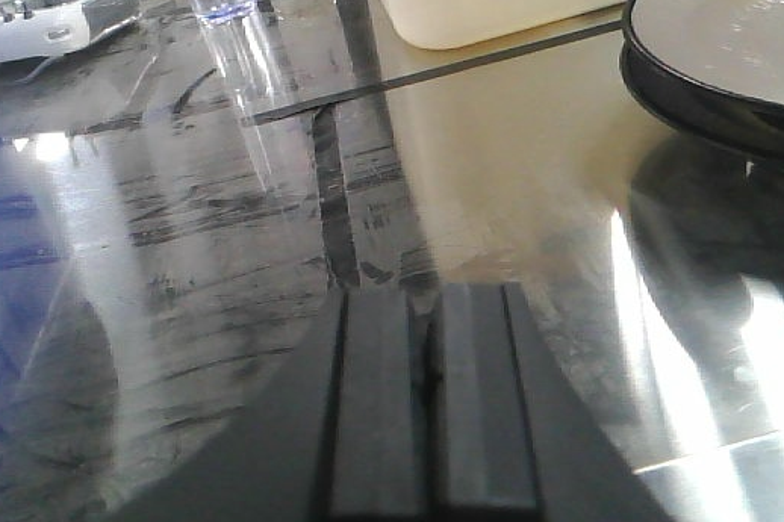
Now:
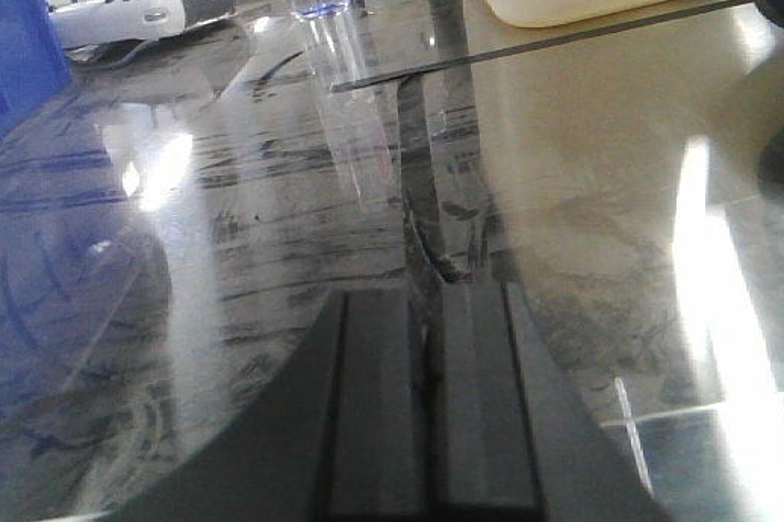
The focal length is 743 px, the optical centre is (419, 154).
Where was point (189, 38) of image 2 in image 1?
[96, 49]
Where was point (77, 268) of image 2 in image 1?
[25, 343]
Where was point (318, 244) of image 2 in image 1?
[252, 312]
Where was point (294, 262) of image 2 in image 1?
[232, 333]
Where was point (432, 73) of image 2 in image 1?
[343, 104]
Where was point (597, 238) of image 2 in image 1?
hidden
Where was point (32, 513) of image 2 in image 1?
out of view
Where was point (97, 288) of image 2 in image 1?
[49, 366]
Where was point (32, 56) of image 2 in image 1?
out of view
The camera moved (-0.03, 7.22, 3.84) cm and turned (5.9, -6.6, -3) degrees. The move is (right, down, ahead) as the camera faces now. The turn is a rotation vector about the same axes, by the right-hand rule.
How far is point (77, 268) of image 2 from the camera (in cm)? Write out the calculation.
In image 1: (25, 343)
Lens distortion: small
Without the rotation = (25, 343) rotated by (-5.9, 6.6, 3) degrees = (108, 396)
Parallax in y = 396 − 268 = 128 px
Pixels from centre = 396 − 154 = 242 px
Depth = (focal length × move down − pixels from centre × move ahead) ÷ parallax = (743 × 7.22 − 242 × 3.84) ÷ 128 = (5364.46 − 929.28) ÷ 128 = 4435.18 ÷ 128 = 34.6 cm
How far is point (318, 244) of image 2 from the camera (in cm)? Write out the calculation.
In image 1: (252, 312)
Lens distortion: small
Without the rotation = (252, 312) rotated by (-5.9, 6.6, 3) degrees = (327, 383)
Parallax in y = 383 − 244 = 139 px
Pixels from centre = 383 − 154 = 229 px
Depth = (focal length × move down − pixels from centre × move ahead) ÷ parallax = (743 × 7.22 − 229 × 3.84) ÷ 139 = (5364.46 − 879.36) ÷ 139 = 4485.1 ÷ 139 = 32.3 cm
